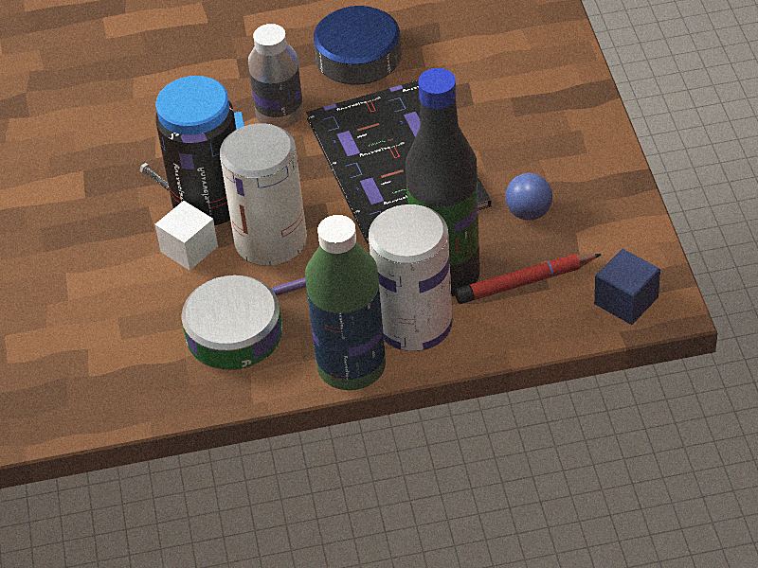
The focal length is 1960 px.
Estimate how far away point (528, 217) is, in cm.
176.3
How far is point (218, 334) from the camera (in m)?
1.668
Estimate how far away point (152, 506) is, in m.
2.526
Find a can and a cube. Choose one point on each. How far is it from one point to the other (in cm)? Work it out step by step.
Can: at (263, 194), depth ≈ 169.0 cm
Cube: at (187, 235), depth ≈ 174.5 cm
Offset across the image ≈ 7.9 cm
Depth offset = 174.5 − 169.0 = 5.5 cm
Total distance = √(offset across the image² + depth offset²) = √(7.9² + 5.5²) = 9.6 cm
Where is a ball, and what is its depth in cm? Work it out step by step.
Location: (529, 196)
Edge pixels: (528, 173), (528, 220)
Apparent size = 220 − 173 = 47 px
Real size ≈ 4.2 cm
Depth = focal length × real size ÷ apparent size = 1960 × 4.2 ÷ 47 = 175.1 cm
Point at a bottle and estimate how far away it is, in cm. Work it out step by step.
Location: (275, 78)
Edge pixels: (250, 79), (299, 72)
Apparent size = √((299 − 250)² + (79 − 72)²) = 49 px
Real size ≈ 4.6 cm
Depth = focal length × real size ÷ apparent size = 1960 × 4.6 ÷ 49 = 184.0 cm
